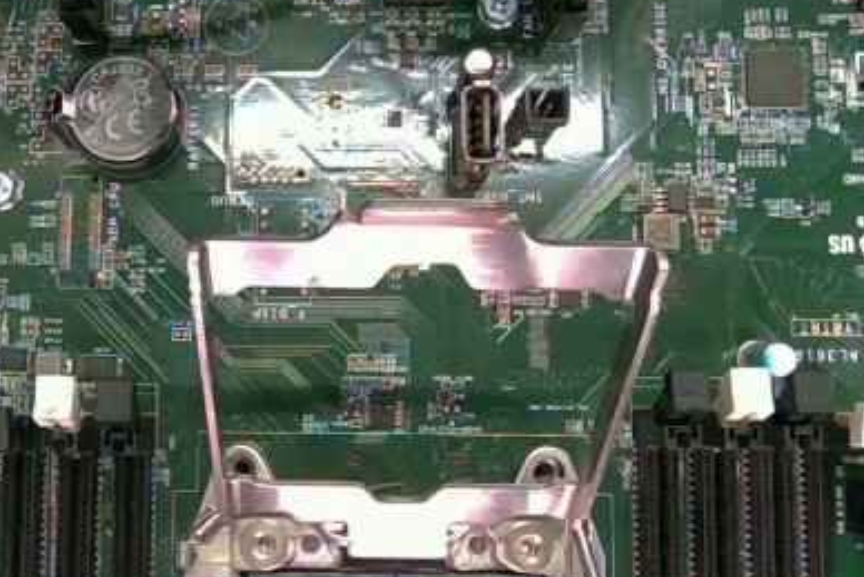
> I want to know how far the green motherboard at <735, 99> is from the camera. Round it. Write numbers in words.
Seventeen centimetres
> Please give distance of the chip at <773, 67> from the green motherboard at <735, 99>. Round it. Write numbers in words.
One centimetre
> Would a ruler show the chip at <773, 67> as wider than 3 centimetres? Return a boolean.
False
